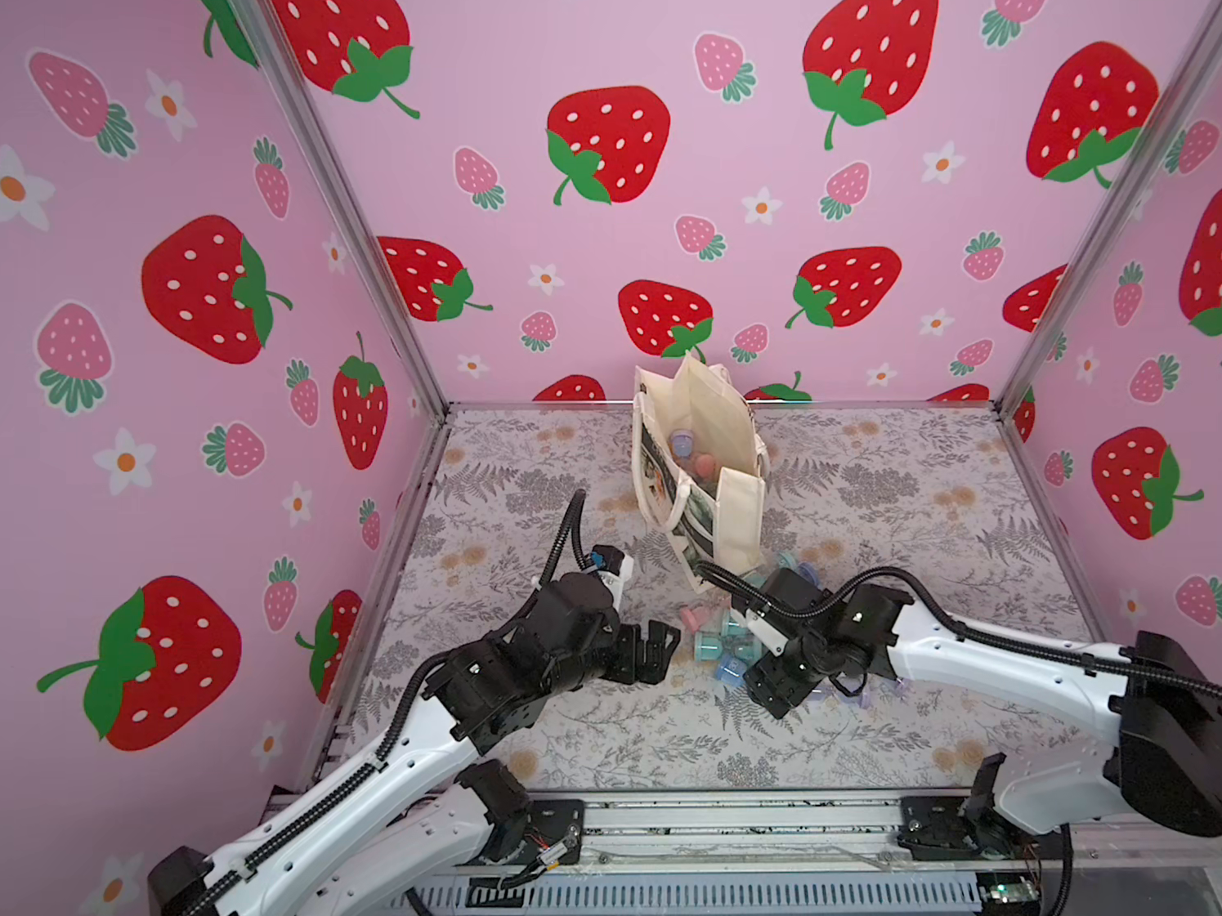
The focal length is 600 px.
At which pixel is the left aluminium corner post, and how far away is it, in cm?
(301, 101), 79.9 cm
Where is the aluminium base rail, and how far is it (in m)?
(917, 851), 0.737 m
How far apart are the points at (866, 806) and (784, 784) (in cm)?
11.1
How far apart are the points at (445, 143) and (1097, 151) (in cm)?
97.3
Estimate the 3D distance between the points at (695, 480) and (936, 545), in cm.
49.1
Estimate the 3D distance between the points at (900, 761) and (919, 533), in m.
0.39
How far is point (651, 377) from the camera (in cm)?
92.0
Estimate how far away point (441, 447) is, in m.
1.18
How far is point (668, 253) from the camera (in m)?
1.01
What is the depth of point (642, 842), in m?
0.75
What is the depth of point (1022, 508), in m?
1.08
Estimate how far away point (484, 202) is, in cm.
94.1
